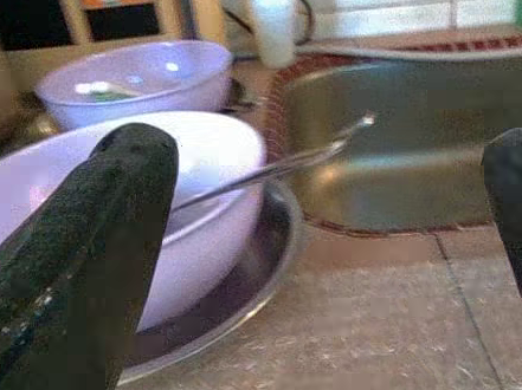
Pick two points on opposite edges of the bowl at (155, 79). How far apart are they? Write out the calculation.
True size ≈ 13.6 cm
Endpoints: (37, 95), (230, 70)
Size in pixels = √((230 - 37)² + (95 - 70)²) = 195 px
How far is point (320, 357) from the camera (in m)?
0.195
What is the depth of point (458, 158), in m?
0.590
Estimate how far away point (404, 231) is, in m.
0.265
